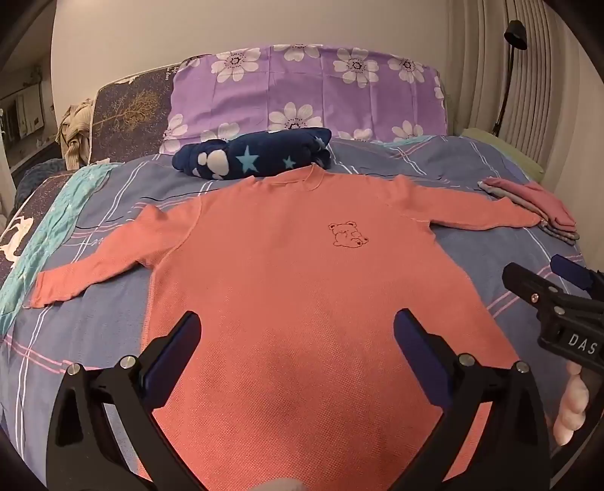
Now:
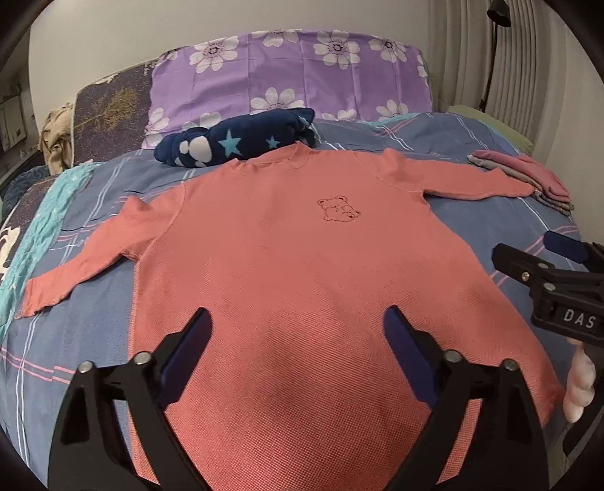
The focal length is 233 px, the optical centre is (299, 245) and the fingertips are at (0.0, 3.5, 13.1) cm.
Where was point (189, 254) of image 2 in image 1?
[203, 269]
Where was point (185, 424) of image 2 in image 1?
[187, 426]
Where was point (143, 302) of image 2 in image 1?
[157, 309]
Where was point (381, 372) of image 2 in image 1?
[373, 390]
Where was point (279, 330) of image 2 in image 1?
[283, 347]
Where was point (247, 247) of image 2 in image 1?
[258, 266]
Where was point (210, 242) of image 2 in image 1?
[224, 259]
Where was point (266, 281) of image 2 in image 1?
[274, 301]
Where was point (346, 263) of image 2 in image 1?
[350, 289]
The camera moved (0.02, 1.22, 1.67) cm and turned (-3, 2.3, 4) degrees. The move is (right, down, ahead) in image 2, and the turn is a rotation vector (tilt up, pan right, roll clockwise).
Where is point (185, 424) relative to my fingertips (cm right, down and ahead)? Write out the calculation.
Match in image 1: (187, 426)
Lens distortion: too large to triangulate
Depth by eye ≈ 11.7 cm
Right of the camera ≈ -8.3 cm
Down from the camera ≈ 13.1 cm
Offset = (right, down, depth) - fingertips = (-8.3, 13.1, 11.7) - (0.0, 3.5, 13.1) = (-8.3, 9.6, -1.4) cm
Would the fingertips close on that exact spot? no
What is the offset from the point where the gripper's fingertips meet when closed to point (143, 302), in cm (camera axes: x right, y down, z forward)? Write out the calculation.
Match in image 1: (157, 309)
Lens distortion: too large to triangulate
Depth by eye ≈ 19.2 cm
Right of the camera ≈ -15.8 cm
Down from the camera ≈ 5.7 cm
Offset = (right, down, depth) - fingertips = (-15.8, 5.7, 19.2) - (0.0, 3.5, 13.1) = (-15.8, 2.2, 6.1) cm
Would the fingertips close on that exact spot? no
